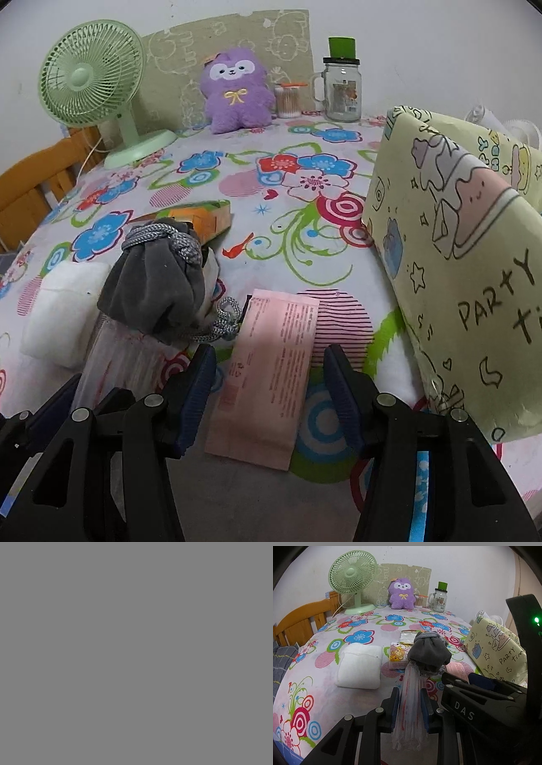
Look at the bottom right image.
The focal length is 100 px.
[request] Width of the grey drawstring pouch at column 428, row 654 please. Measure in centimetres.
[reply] About 5.6 cm
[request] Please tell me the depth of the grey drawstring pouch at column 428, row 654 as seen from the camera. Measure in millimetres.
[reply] About 126 mm
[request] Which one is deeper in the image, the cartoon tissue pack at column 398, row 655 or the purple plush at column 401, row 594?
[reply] The purple plush
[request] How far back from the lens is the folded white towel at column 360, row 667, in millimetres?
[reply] About 135 mm
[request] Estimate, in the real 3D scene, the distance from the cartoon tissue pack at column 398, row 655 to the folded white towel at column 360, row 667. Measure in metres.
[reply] About 0.060 m
